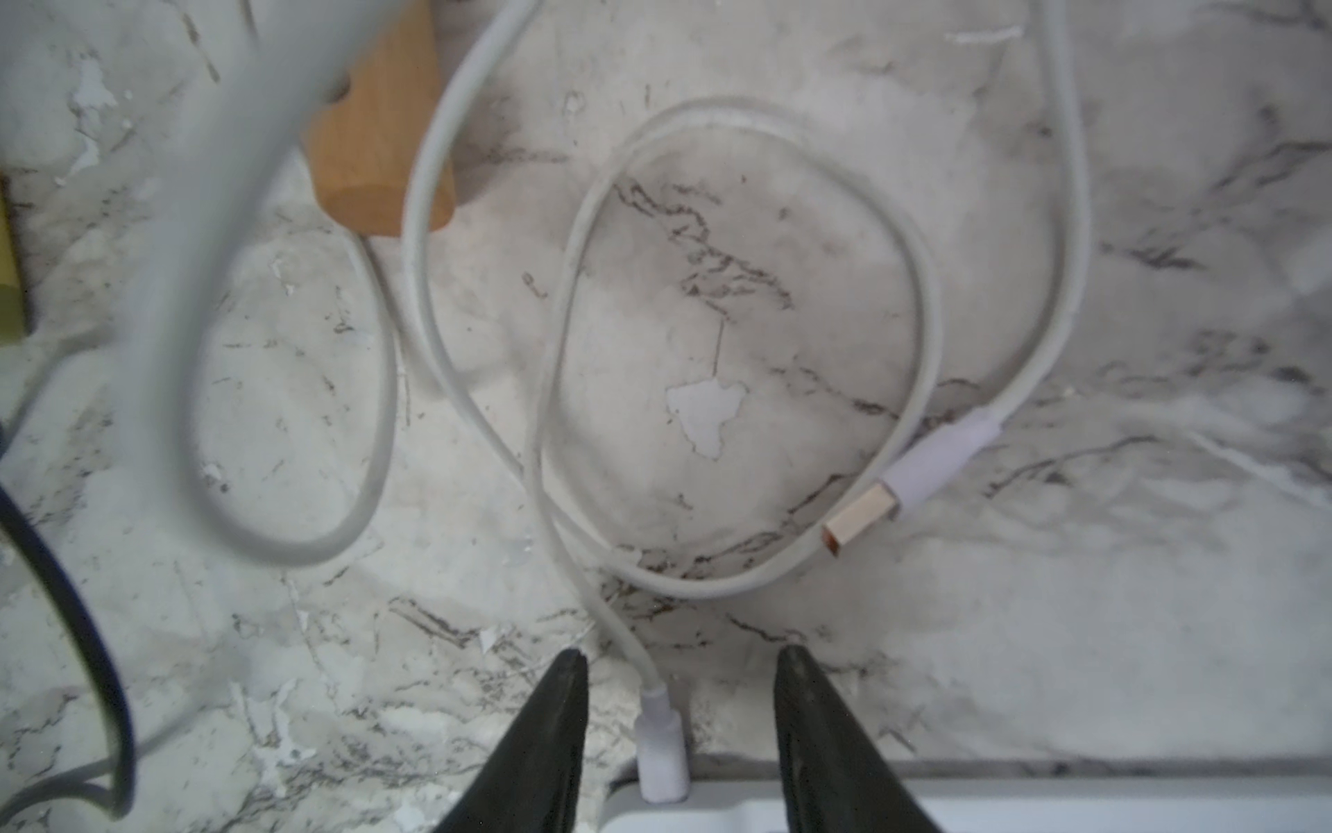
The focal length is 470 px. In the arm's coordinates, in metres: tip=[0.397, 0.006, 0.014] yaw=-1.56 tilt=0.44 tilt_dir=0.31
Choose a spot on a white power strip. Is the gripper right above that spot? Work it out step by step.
White power strip: pixel (1015, 805)
Going straight down, the gripper lands at: (676, 658)
Error right in the image ≈ 0.069 m
Error up in the image ≈ -0.022 m
Image right, in the arm's axes = (cos(yaw), sin(yaw)) = (cos(-1.56), sin(-1.56)) = (0.011, -1.000)
Image up, in the arm's axes = (-sin(yaw), cos(yaw)) = (1.000, 0.011)
Move = error right × image right + error up × image up = 0.069 × (0.011, -1.000) + (-0.022) × (1.000, 0.011) = (-0.021, -0.069) m
Goal = tip + move = (0.397, 0.006) + (-0.021, -0.069) = (0.376, -0.063) m
Length of the move = √((-0.021)² + (-0.069)²) = 0.072 m
Lined up (within 0.02 m)? 0.072 ≥ 0.02, so no
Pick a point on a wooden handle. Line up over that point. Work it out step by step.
Wooden handle: pixel (363, 137)
Going straight down, the gripper lands at: (676, 658)
Error right in the image ≈ -0.049 m
Error up in the image ≈ 0.093 m
Image right, in the arm's axes = (cos(yaw), sin(yaw)) = (cos(-1.56), sin(-1.56)) = (0.011, -1.000)
Image up, in the arm's axes = (-sin(yaw), cos(yaw)) = (1.000, 0.011)
Move = error right × image right + error up × image up = -0.049 × (0.011, -1.000) + 0.093 × (1.000, 0.011) = (0.092, 0.050) m
Goal = tip + move = (0.397, 0.006) + (0.092, 0.050) = (0.489, 0.056) m
Length of the move = √(0.092² + 0.050²) = 0.105 m
Already lined up (within 0.02 m)? 0.105 ≥ 0.02, so no
